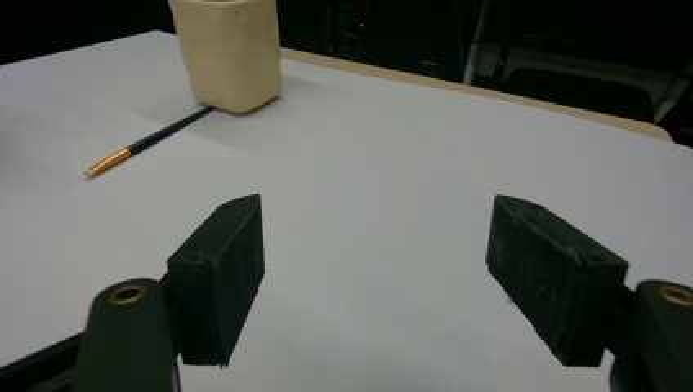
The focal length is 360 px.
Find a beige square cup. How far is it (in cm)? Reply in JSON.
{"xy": [228, 28], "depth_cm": 32.1}
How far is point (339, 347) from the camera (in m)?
0.181
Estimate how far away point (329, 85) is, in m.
0.457
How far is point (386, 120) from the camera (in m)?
0.383
